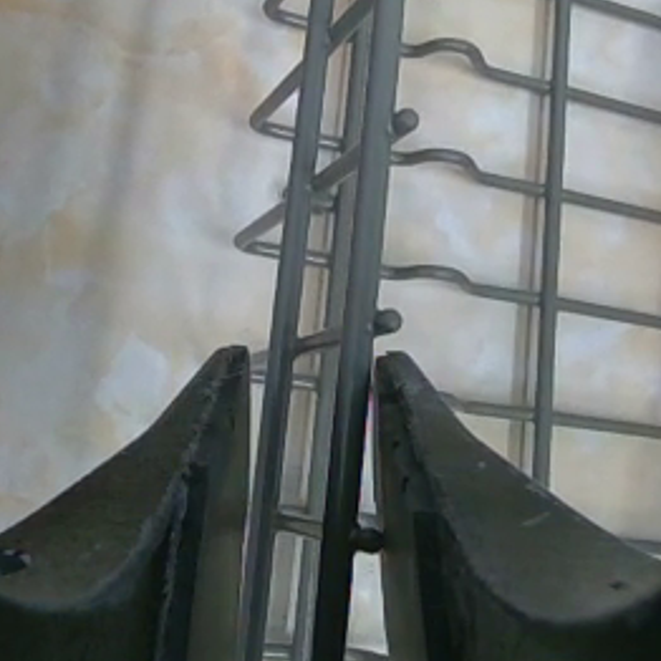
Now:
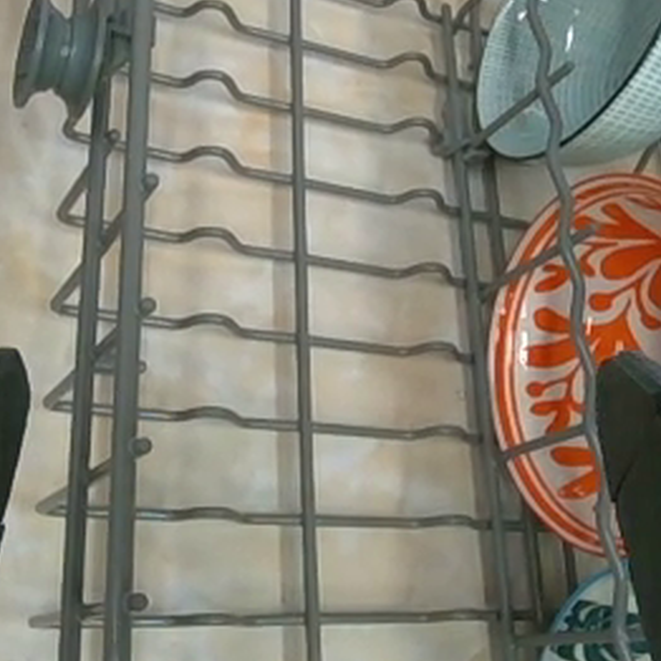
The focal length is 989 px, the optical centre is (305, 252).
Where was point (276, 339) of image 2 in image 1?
[521, 189]
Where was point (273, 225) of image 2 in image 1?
[530, 45]
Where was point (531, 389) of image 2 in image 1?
out of view
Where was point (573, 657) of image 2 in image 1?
out of view
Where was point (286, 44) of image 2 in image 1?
out of view
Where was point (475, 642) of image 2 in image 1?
out of view
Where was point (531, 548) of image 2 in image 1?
out of view
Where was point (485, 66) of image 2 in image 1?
out of view
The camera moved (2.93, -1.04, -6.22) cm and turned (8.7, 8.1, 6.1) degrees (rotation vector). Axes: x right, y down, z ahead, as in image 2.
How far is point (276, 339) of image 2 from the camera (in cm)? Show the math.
Match in image 1: (521, 189)
Lens distortion: small
With the camera's turn undone = (521, 189) rotated by (-8.7, -8.1, -6.1) degrees = (378, 324)
Disparity in x = 378 - 276 = 102 px
Pixels from centre = 378 - 305 = 73 px
Depth = (focal length · move right - pixels from centre · move ahead) / disparity = (989 · 2.93 - 73 · (-6.22)) / 102 = (2897.77 - (-454.06)) / 102 = 3351.83 / 102 = 32.9 cm
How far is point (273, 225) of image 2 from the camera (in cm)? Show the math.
Match in image 1: (530, 45)
Lens distortion: small
With the camera's turn undone = (530, 45) rotated by (-8.7, -8.1, -6.1) degrees = (369, 186)
Disparity in x = 369 - 273 = 96 px
Pixels from centre = 369 - 305 = 64 px
Depth = (focal length · move right - pixels from centre · move ahead) / disparity = (989 · 2.93 - 64 · (-6.22)) / 96 = (2897.77 - (-398.08)) / 96 = 3295.85 / 96 = 34.3 cm
